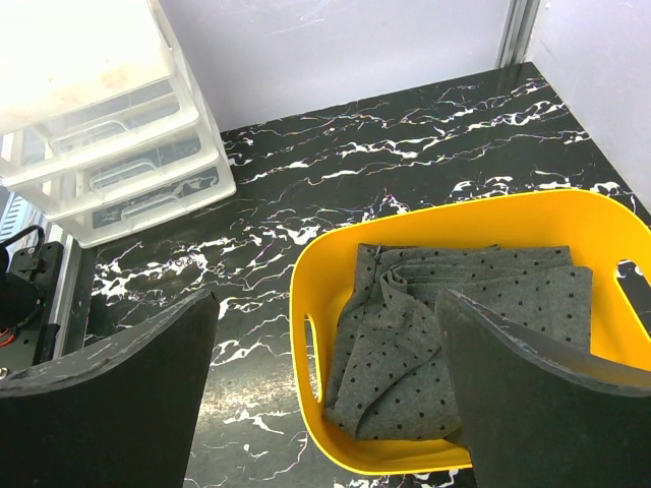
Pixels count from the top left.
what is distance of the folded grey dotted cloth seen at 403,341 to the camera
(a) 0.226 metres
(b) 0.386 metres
(b) 0.386 metres
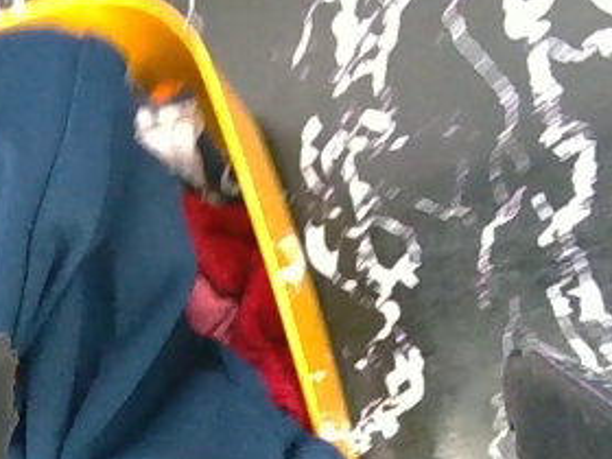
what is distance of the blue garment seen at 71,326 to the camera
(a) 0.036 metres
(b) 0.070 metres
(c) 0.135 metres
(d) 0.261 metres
(d) 0.261 metres
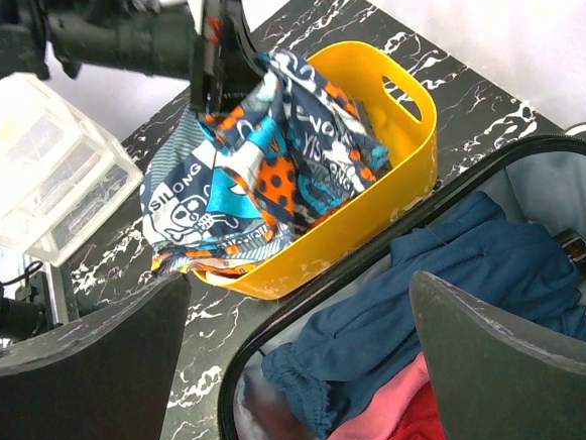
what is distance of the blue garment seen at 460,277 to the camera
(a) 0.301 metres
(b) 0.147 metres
(a) 0.301 metres
